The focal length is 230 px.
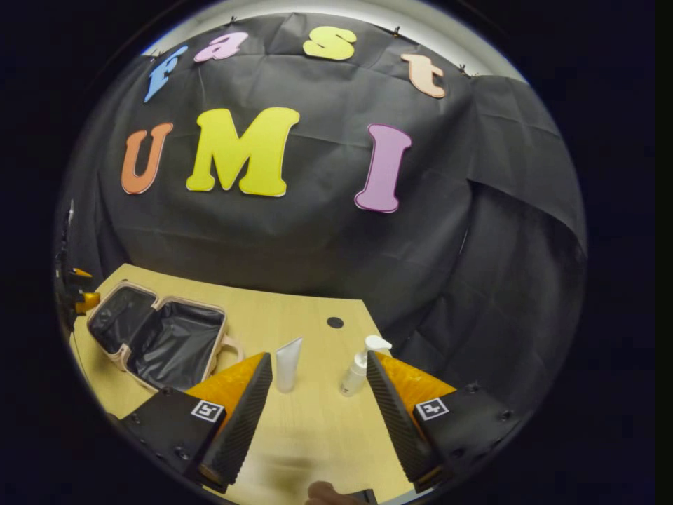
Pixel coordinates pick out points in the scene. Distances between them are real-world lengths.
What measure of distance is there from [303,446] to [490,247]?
38.64 inches

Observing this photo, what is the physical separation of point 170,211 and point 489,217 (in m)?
1.232

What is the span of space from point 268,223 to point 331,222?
207 mm

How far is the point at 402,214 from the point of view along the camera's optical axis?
31.87 inches

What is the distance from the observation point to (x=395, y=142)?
70.0 centimetres

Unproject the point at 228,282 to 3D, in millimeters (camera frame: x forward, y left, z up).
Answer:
(761, 390, -116)

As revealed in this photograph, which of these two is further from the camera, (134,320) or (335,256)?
(335,256)

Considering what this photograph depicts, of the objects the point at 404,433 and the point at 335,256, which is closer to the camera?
the point at 404,433

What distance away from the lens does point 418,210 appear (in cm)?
81.8

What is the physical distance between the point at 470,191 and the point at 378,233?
482mm

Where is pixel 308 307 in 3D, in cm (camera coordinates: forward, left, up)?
(75.4, 9.2, -20.9)

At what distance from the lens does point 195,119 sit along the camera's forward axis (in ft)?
1.789

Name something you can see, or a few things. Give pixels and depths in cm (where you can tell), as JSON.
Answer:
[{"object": "pump bottle", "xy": [357, 370]}, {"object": "white tube", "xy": [288, 363], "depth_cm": 36.1}, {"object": "black cloth wall", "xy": [319, 238], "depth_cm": 77.3}]

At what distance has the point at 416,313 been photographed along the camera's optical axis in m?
0.983

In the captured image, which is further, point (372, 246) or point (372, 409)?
point (372, 246)

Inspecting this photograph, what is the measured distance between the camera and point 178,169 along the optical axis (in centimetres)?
59.3

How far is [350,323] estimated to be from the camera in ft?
2.353

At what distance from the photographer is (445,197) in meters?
0.825
